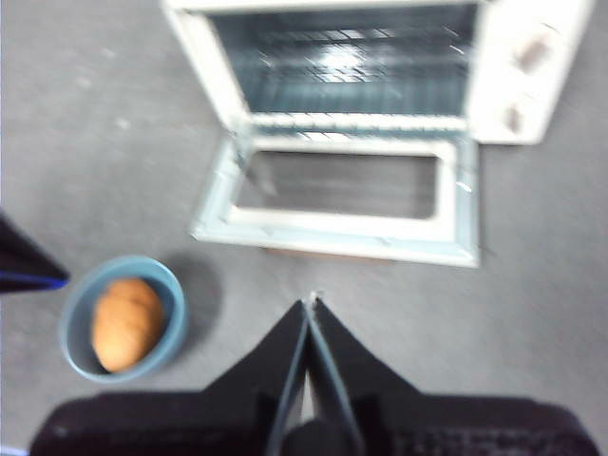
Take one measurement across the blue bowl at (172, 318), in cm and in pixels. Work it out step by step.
Real size ≈ 12.1 cm
Opposite edges: (61, 342), (185, 295)
Apparent size = √((185 - 61)² + (342 - 295)²) = 133 px
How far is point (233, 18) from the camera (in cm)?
43.2
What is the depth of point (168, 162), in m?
0.57
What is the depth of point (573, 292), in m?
0.41
